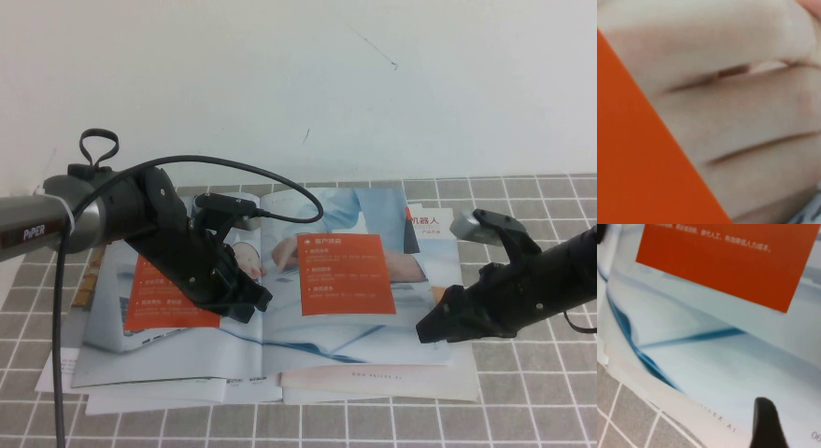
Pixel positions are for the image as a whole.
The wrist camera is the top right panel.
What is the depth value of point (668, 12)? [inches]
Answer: 3.3
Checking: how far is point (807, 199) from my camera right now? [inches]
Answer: 4.0
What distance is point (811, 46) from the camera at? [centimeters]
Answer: 9.8
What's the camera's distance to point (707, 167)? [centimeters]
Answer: 9.3
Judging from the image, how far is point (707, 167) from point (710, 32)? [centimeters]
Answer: 2.5
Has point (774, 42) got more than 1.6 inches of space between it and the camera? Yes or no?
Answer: yes
